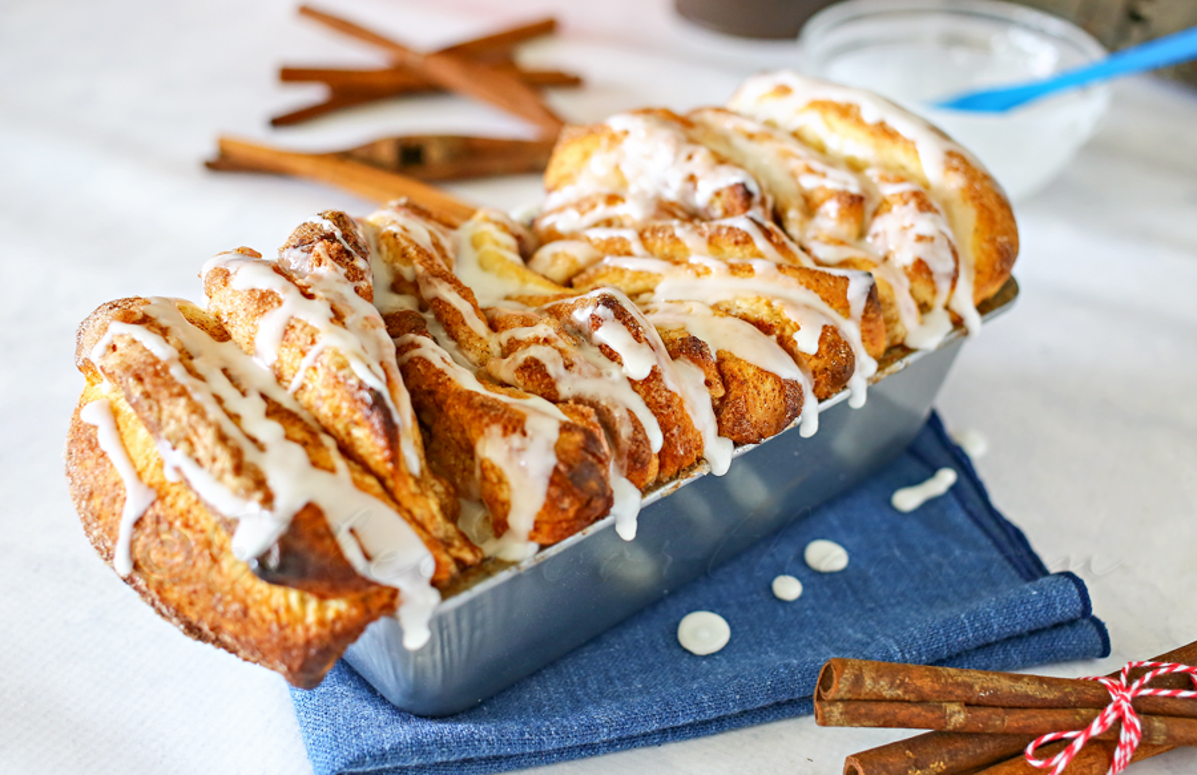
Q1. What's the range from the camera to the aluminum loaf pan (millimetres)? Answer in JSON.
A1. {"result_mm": 370}

